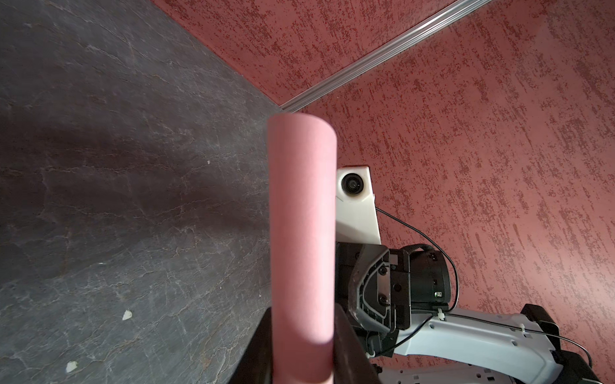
So which is further, the paper @ (301, 217) or pixel (428, 90)? pixel (428, 90)
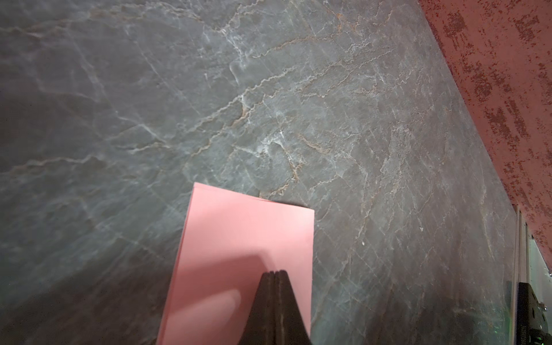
So which is further, pixel (168, 46) or the grey table @ (269, 105)? grey table @ (269, 105)
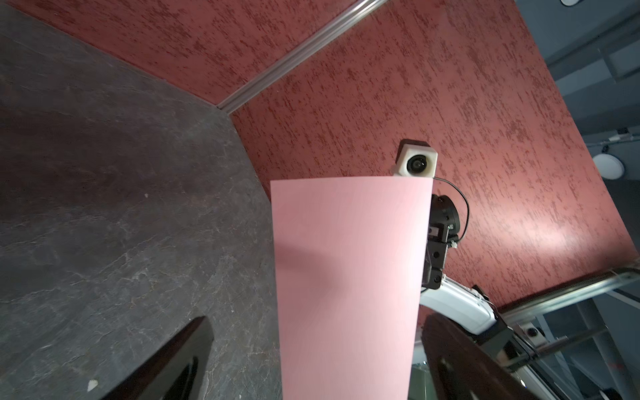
So which is further, pixel (509, 300) or the paper @ (349, 277)? pixel (509, 300)
